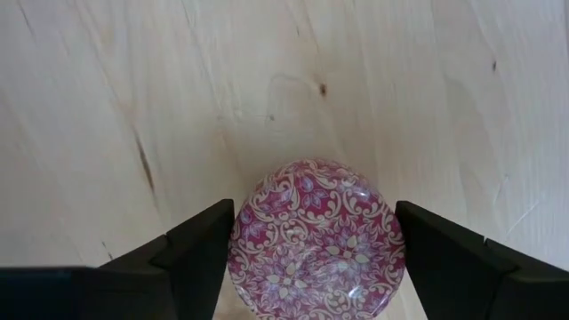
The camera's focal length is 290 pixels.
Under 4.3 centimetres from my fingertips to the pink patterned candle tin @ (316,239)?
yes
